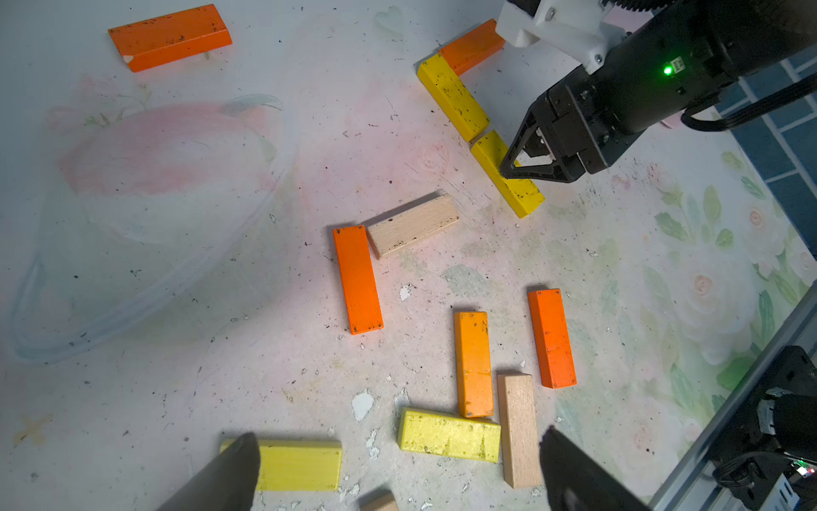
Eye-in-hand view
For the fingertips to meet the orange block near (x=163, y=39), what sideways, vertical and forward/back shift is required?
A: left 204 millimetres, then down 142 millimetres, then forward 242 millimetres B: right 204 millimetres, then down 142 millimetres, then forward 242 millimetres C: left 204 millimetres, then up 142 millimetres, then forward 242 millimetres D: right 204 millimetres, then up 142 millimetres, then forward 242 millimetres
C: left 204 millimetres, then up 142 millimetres, then forward 242 millimetres
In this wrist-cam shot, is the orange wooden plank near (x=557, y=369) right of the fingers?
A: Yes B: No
A: Yes
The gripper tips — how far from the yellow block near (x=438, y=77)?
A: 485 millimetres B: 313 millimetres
B: 313 millimetres
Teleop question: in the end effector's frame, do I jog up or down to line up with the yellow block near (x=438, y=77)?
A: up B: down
A: up
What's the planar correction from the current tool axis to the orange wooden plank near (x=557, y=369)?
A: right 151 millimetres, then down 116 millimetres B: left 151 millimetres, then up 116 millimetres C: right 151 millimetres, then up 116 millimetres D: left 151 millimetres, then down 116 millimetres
A: right 151 millimetres, then down 116 millimetres
